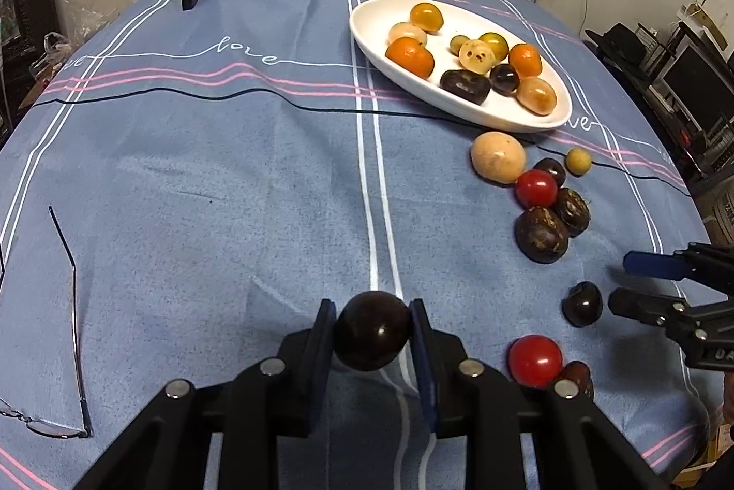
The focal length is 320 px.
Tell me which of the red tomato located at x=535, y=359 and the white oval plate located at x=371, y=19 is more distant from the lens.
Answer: the white oval plate
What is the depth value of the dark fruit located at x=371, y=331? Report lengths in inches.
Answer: 4.1 in
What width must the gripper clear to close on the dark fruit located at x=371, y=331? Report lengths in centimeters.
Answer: 2.5 cm
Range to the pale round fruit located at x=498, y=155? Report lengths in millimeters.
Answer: 217 mm
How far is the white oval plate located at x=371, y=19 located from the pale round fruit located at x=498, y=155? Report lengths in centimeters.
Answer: 21.8 cm
